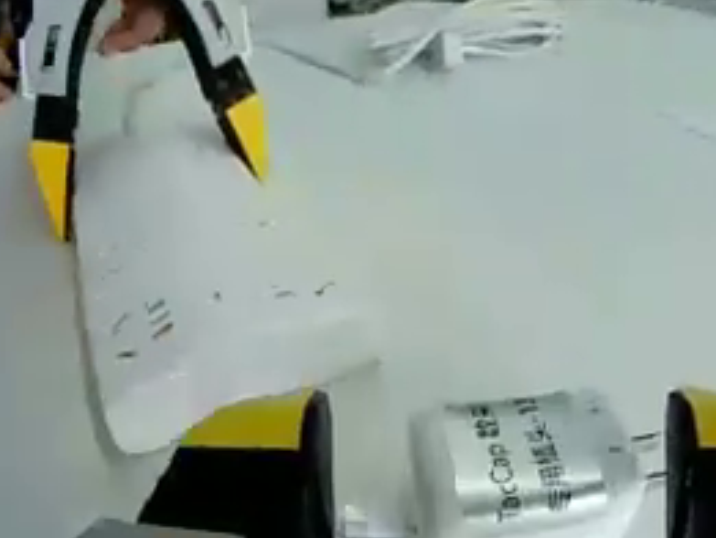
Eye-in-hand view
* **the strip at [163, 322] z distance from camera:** 17 cm
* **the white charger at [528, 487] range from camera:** 11 cm
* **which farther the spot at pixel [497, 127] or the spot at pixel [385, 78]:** the spot at pixel [385, 78]
